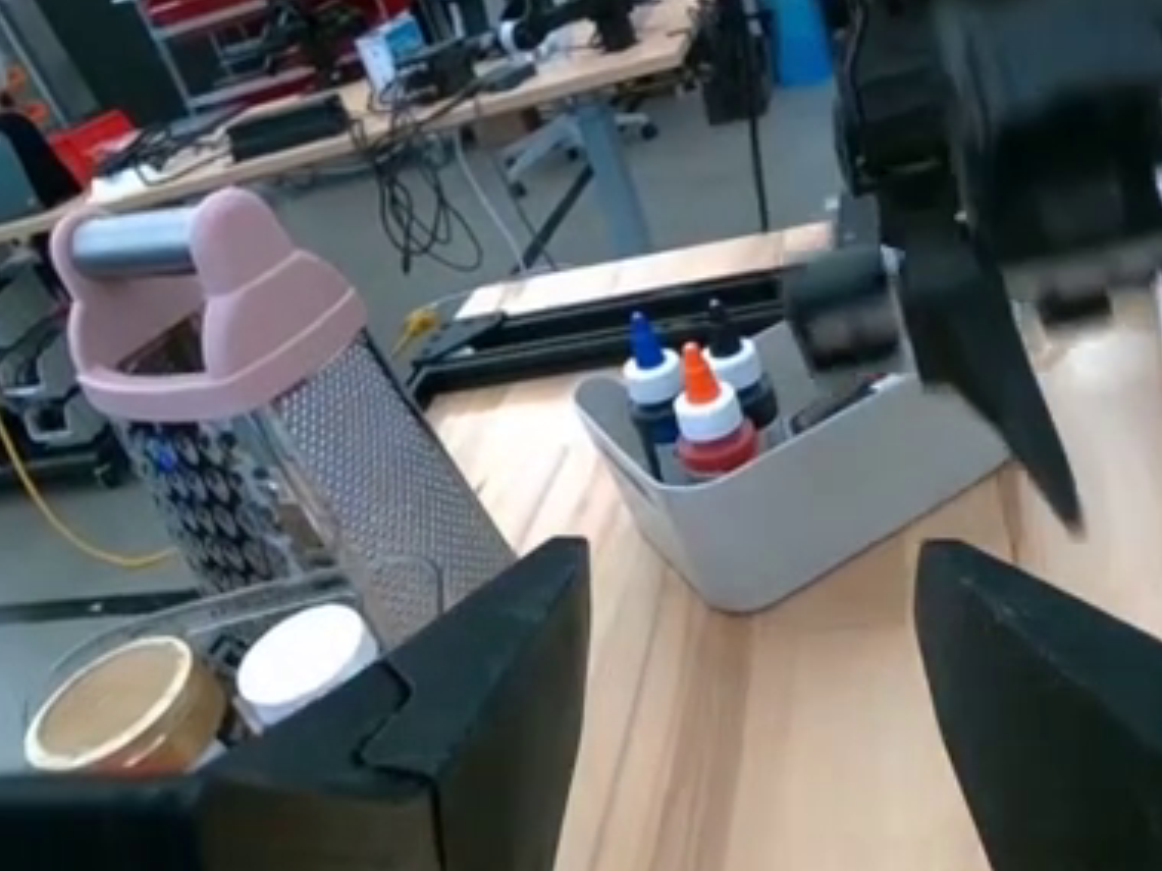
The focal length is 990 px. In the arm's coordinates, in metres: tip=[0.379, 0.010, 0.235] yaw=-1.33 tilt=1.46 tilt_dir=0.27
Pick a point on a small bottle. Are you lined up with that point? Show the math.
Small bottle: at (717, 444)
Going straight down, the gripper lands: below the picture
Error right in the picture: about -0.024 m
Error up in the picture: about 0.284 m
Picture right, in the arm's axes = (cos(yaw), sin(yaw)) = (cos(-1.33), sin(-1.33)) = (0.238, -0.971)
Picture up, in the arm's axes = (-sin(yaw), cos(yaw)) = (0.971, 0.238)
Move = error right * picture right + error up * picture up = -0.024 * (0.238, -0.971) + 0.284 * (0.971, 0.238) = (0.270, 0.091) m
Target = tip + move = (0.379, 0.010) + (0.270, 0.091) = (0.649, 0.101) m
Length of the move = sqrt(0.270^2 + 0.091^2) = 0.285 m
Lined up (within 0.02 m)? 0.285 >= 0.02, so no
